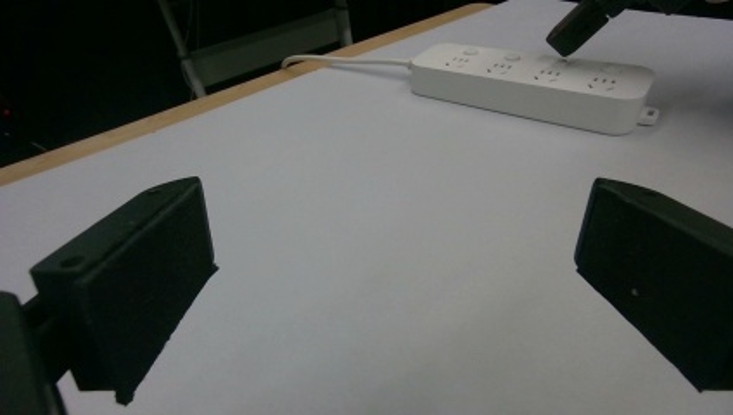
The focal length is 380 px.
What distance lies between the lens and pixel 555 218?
235mm

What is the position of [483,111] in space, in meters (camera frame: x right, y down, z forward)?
(0.108, -0.089, 0.348)

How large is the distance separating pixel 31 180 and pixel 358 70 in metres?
0.358

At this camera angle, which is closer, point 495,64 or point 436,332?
point 436,332

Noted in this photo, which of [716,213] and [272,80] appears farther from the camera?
[272,80]

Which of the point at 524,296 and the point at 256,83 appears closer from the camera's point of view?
the point at 524,296

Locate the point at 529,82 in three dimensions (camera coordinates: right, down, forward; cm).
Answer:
(13.7, -10.6, 31.4)

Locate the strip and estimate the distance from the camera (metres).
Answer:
(531, 82), 0.314 metres

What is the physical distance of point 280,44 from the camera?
1425 millimetres

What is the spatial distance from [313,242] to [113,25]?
69.56 inches

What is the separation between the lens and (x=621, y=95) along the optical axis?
0.913ft

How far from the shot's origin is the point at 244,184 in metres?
0.306

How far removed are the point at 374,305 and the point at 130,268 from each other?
0.152 meters

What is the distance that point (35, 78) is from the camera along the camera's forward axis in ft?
4.991

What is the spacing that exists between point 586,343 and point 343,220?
15.5cm

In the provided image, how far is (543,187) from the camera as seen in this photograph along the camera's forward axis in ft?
0.848

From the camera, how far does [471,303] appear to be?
7.75 inches

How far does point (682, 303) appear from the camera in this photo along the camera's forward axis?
0.068m
